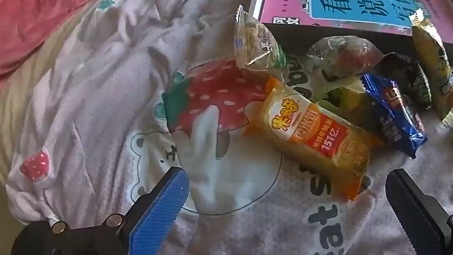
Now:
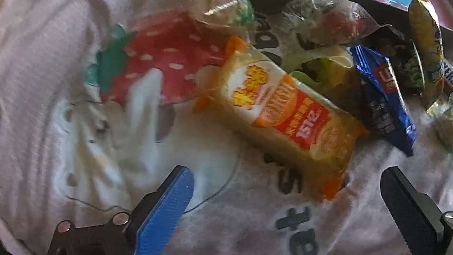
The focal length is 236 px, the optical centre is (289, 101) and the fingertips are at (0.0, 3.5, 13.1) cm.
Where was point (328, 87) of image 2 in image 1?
[346, 110]
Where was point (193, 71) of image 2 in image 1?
[242, 106]
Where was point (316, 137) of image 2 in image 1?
[337, 149]
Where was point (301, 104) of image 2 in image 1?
[324, 124]
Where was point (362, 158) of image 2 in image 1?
[381, 165]
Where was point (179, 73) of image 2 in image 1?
[231, 108]
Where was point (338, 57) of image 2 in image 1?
[352, 85]
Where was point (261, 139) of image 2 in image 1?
[296, 152]
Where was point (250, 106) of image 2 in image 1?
[285, 128]
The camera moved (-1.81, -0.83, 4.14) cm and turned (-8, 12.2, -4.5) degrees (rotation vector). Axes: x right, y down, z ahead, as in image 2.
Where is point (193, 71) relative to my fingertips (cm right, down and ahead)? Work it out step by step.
Same point in image 1: (242, 106)
Lens distortion: small
Without the rotation = (242, 106) rotated by (8, -12.2, 4.5) degrees = (187, 66)
Parallax in x = 187 − 193 = -6 px, too small to triangulate
Estimated depth ≈ 13.8 cm
Right of the camera ≈ -6.0 cm
Down from the camera ≈ -1.9 cm
Offset = (right, down, depth) − fingertips = (-6.0, -1.9, 13.8) − (0.0, 3.5, 13.1) = (-6.0, -5.4, 0.7) cm
Between the fingers? no
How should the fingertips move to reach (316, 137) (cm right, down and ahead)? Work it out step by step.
Same point in image 1: (337, 149)
Lens distortion: small
Without the rotation = (337, 149) rotated by (8, -12.2, 4.5) degrees = (283, 116)
Parallax in x = 283 − 316 = -33 px
Pixels from centre = 283 − 289 = -6 px
Depth = (focal length × move right − pixels from centre × move ahead) / parallax = (236 × (-1.81) − (-6) × 4.14) / (-33) = (-427.16 − (-24.84)) / (-33) = -402.32 / (-33) = 12.2 cm
Right of the camera = (x − centre x) × depth / focal length = (316 − 289) × 12.2 / 236 = 1.4 cm
Down from the camera = (y − centre y) × depth / focal length = (137 − 101) × 12.2 / 236 = 1.9 cm
Offset = (right, down, depth) − fingertips = (1.4, 1.9, 12.2) − (0.0, 3.5, 13.1) = (1.4, -1.6, -0.9) cm
Between the fingers? maybe
